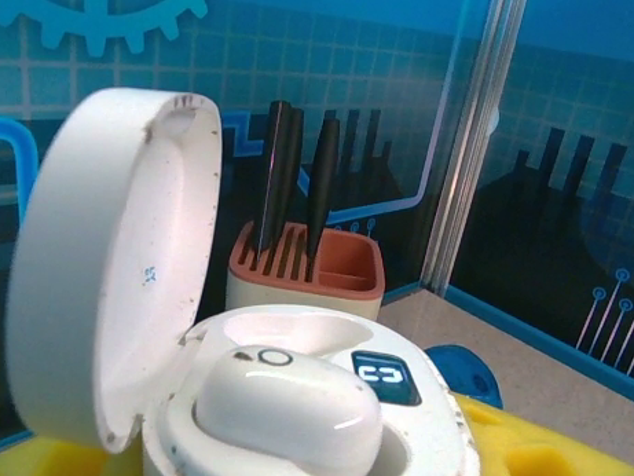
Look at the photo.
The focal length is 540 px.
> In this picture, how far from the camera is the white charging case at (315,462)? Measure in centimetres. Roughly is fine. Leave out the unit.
5
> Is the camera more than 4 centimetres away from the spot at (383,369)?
yes
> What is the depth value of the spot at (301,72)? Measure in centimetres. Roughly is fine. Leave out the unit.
60
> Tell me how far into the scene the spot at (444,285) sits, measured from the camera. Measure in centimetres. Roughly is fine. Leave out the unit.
96
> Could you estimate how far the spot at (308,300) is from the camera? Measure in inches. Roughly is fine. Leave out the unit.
17
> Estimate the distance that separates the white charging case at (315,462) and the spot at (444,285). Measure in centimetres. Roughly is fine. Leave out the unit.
94
